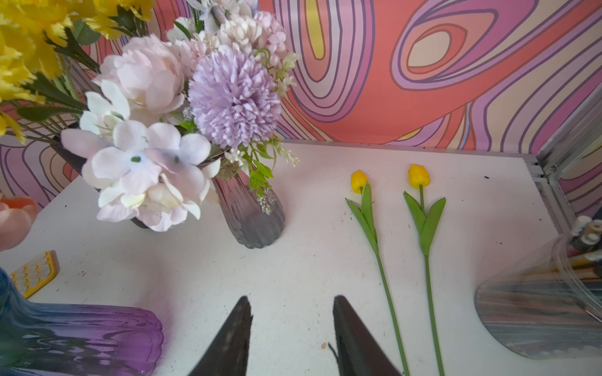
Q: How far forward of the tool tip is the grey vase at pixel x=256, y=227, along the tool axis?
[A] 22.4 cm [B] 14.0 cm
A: A
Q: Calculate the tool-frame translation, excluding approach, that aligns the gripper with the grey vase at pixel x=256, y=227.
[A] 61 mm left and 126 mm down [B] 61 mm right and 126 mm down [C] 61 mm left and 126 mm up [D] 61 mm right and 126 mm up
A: A
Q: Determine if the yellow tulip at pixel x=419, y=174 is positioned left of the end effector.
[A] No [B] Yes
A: A
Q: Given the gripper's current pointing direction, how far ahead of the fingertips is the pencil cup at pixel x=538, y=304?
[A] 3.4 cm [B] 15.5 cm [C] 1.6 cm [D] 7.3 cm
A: D
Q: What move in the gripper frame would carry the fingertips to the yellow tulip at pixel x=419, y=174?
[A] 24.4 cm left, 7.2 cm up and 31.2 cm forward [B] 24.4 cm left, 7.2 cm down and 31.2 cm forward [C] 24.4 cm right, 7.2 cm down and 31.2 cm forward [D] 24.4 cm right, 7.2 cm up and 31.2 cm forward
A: C
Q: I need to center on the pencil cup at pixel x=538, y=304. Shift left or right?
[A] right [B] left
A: A
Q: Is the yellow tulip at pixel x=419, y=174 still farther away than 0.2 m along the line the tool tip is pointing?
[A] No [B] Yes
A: B
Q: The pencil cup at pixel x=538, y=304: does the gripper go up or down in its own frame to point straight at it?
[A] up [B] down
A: B
